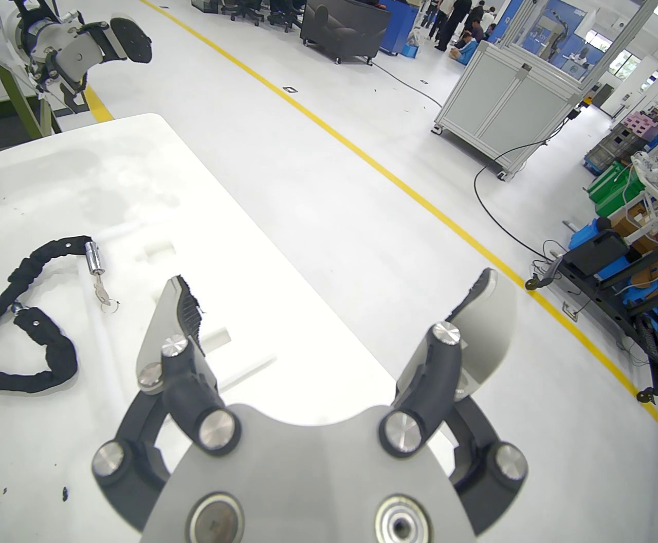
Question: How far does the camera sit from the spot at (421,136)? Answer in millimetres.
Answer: 2439 millimetres.

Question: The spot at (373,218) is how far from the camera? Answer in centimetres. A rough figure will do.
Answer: 154 centimetres.

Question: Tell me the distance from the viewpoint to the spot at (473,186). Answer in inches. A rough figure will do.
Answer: 84 inches.

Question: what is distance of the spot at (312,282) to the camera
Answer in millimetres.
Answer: 1164 millimetres.

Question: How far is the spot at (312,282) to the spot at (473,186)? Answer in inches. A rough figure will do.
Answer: 75 inches.

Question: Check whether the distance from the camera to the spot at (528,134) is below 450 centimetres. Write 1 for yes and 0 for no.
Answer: 1

